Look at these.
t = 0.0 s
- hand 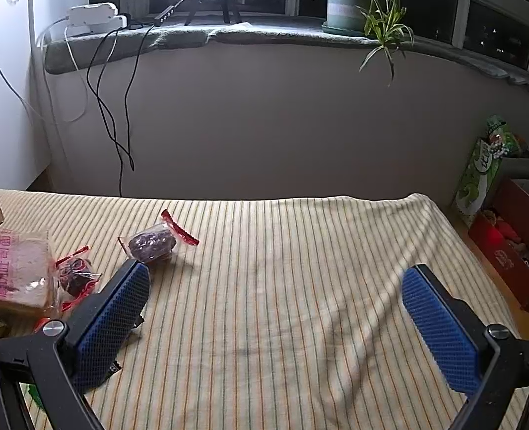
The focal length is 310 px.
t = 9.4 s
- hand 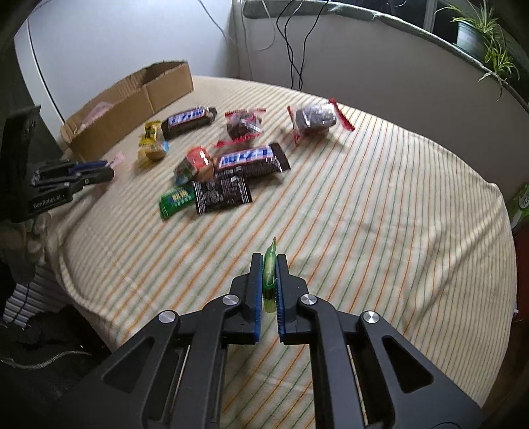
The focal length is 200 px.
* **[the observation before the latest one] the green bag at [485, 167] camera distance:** 66.1cm.
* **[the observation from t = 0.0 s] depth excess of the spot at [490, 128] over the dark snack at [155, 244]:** 34.9cm.
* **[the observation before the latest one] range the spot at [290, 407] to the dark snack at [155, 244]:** 19.5cm.
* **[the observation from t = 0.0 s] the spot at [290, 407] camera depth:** 19.5cm.
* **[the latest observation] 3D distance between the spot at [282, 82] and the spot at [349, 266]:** 68.2cm.
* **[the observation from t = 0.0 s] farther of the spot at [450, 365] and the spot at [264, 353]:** The spot at [264, 353].
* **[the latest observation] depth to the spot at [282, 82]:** 62.0cm.
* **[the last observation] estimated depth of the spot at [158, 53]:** 36.8cm.
